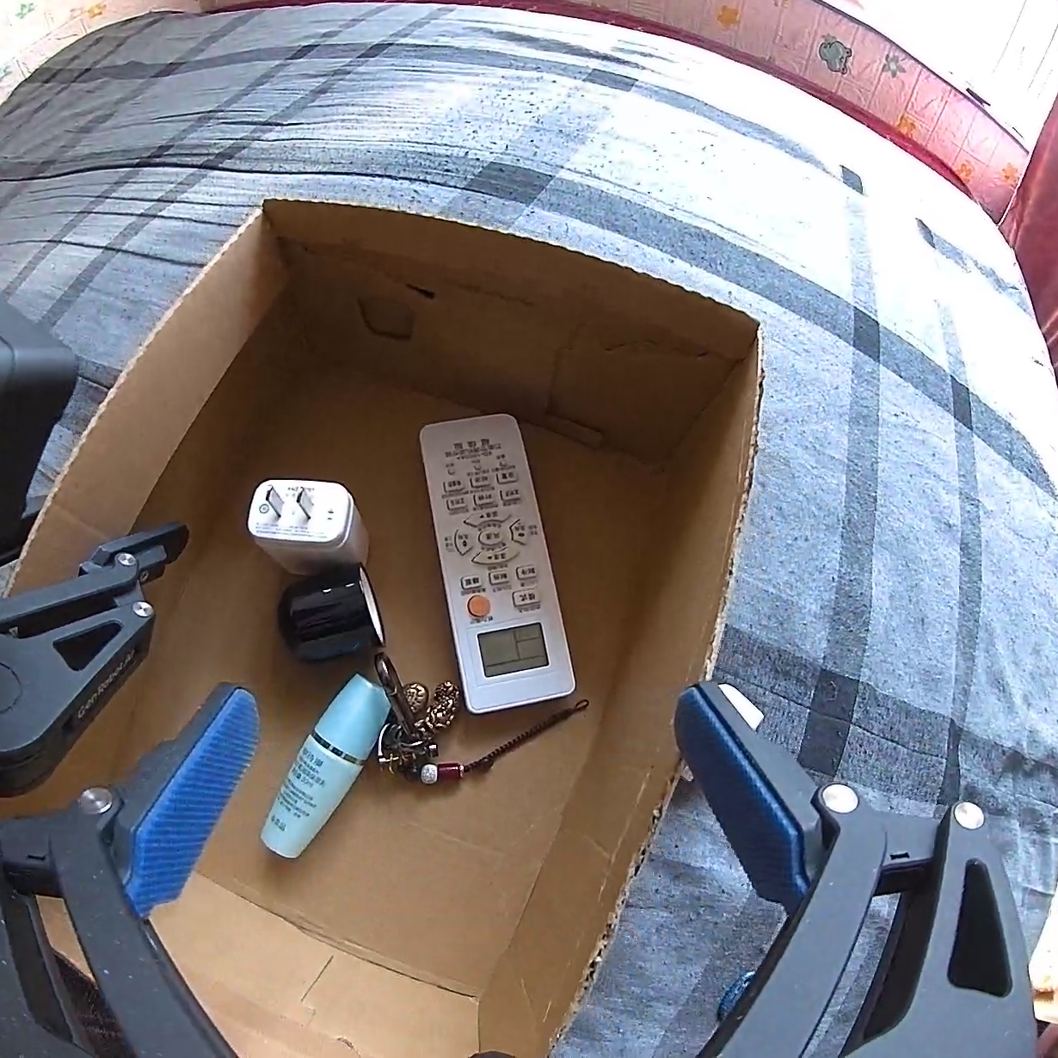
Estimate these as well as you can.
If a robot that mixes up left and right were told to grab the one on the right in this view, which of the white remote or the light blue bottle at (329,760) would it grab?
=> the light blue bottle
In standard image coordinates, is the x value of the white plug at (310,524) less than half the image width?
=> yes
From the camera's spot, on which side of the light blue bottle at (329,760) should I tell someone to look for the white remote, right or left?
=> right
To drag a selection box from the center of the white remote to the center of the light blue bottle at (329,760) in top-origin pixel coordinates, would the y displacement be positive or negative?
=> positive
